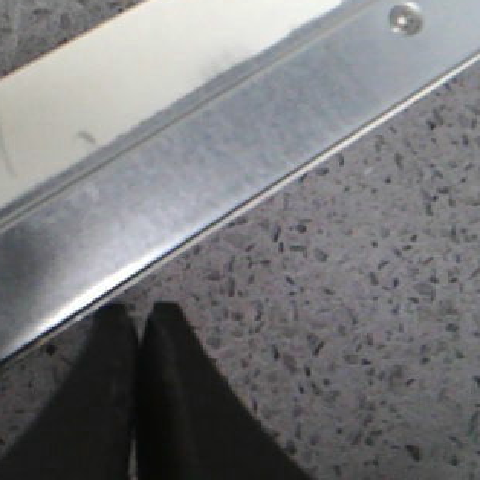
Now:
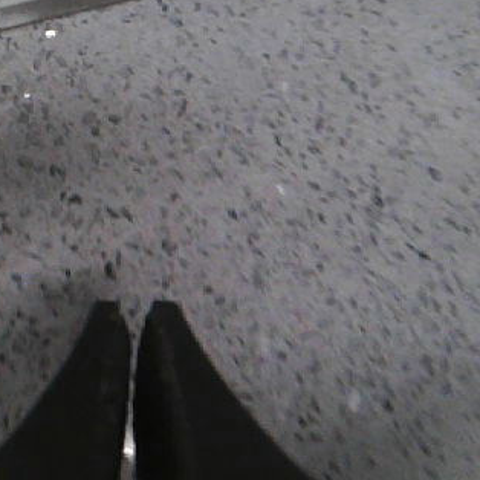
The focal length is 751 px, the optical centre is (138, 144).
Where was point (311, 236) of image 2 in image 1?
out of view
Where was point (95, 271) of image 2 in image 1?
out of view
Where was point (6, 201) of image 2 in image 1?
out of view
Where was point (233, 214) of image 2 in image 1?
out of view
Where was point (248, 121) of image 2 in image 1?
hidden
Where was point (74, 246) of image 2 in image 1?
out of view
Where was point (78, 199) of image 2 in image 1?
out of view
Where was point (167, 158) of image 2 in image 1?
out of view
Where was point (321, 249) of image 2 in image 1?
out of view
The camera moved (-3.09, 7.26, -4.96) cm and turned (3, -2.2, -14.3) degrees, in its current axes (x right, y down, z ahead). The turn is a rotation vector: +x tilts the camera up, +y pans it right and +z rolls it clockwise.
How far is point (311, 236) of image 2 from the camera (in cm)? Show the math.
Same point in image 1: out of view, so can't triangulate
Depth ≈ 17.9 cm
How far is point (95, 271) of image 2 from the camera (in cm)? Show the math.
Same point in image 1: out of view, so can't triangulate
Depth ≈ 16.9 cm
